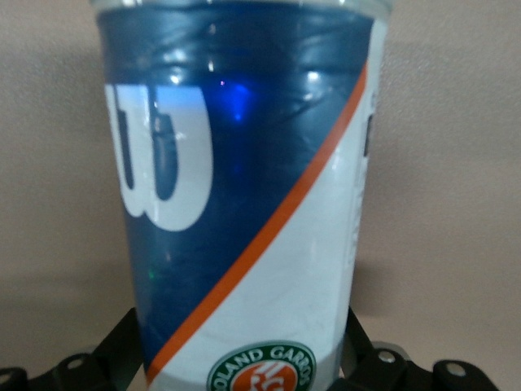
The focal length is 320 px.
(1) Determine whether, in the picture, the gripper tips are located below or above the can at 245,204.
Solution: below
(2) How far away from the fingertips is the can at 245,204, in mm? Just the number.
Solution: 104
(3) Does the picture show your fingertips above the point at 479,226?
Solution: no
